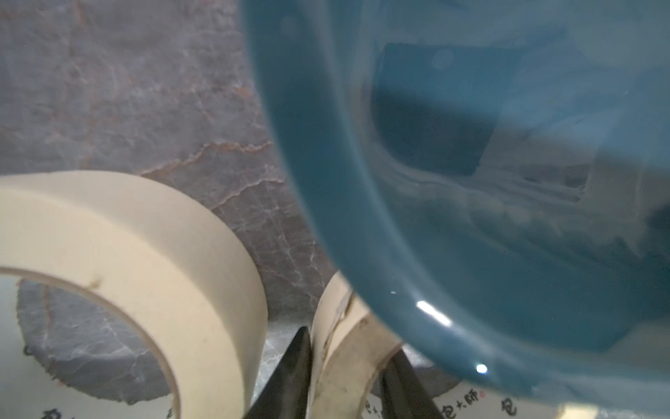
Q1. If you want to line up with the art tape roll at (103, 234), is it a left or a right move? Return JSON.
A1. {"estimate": "left"}

